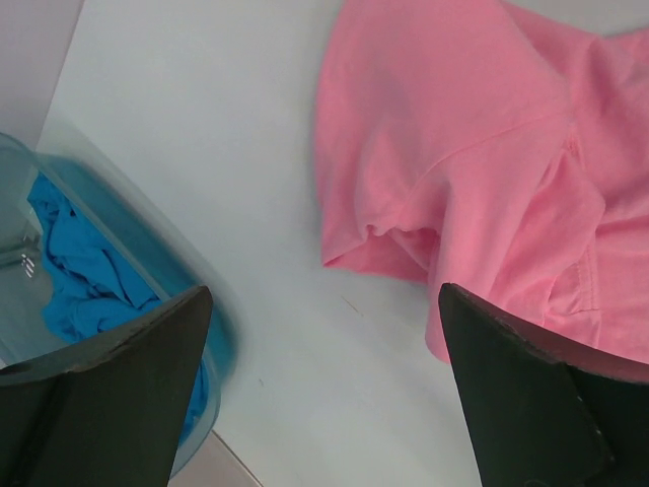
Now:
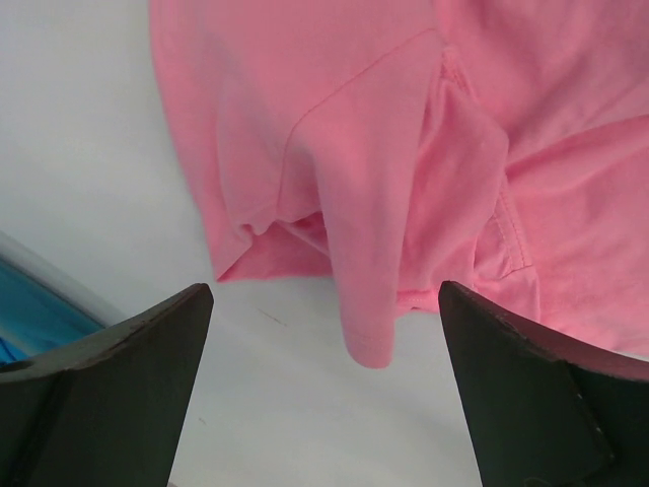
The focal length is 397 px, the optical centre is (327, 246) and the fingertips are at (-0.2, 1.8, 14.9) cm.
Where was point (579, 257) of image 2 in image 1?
[639, 312]
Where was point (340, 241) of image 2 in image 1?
[451, 256]
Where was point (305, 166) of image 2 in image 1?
[434, 191]
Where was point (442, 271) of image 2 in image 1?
[520, 298]
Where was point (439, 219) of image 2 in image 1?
[529, 256]
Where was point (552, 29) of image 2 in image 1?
out of view
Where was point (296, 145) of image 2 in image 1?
[436, 175]
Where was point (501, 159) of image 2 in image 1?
[596, 219]
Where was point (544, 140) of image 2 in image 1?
[634, 211]
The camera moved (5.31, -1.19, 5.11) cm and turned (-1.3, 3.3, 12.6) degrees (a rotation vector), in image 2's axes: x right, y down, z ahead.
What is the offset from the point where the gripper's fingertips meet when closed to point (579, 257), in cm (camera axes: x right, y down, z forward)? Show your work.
Same point in image 1: (639, 312)
Lens distortion: small, but the shift is too small to rely on once the turn is undone
Depth ≈ 20.6 cm
Right of the camera = (x − centre x) × depth / focal length = (579 − 327) × 20.6 / 397 = 13.1 cm
Down from the camera = (y − centre y) × depth / focal length = (257 − 246) × 20.6 / 397 = 0.6 cm
Offset = (right, down, depth) − fingertips = (13.1, 0.6, 20.6) − (-0.2, 1.8, 14.9) = (13.3, -1.2, 5.7) cm
Between the fingers? no
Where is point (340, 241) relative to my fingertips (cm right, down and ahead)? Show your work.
Same point in image 1: (451, 256)
Lens distortion: small
Corrected for the turn = (451, 256) rotated by (1.3, -3.3, -12.6) degrees = (425, 223)
Disparity in x = 425 − 340 = 85 px
Pixels from centre = 425 − 327 = 98 px
Depth = (focal length × move right − pixels from centre × move ahead) / disparity = (397 × 5.31 − 98 × 5.11) / 85 = (2108.07 − 500.78) / 85 = 1607.29 / 85 = 18.9 cm
Right of the camera = (x − centre x) × depth / focal length = (340 − 327) × 18.9 / 397 = 0.6 cm
Down from the camera = (y − centre y) × depth / focal length = (241 − 246) × 18.9 / 397 = -0.2 cm
Offset = (right, down, depth) − fingertips = (0.6, -0.2, 18.9) − (-0.2, 1.8, 14.9) = (0.8, -2.0, 4.0) cm
Between the fingers? no
